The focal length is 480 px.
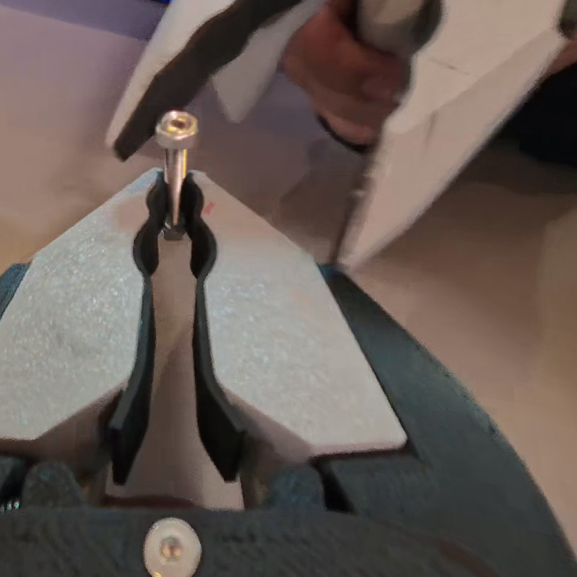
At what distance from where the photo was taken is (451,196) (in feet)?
0.853

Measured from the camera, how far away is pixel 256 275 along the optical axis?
9.4 centimetres

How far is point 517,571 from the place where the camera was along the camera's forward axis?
0.064 metres

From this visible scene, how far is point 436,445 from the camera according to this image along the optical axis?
74 mm

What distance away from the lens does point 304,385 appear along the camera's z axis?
77 mm

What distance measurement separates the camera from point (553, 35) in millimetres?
105

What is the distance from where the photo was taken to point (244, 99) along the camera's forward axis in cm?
15.6

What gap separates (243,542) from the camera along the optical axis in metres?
0.055

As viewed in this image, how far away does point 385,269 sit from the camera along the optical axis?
0.748 feet
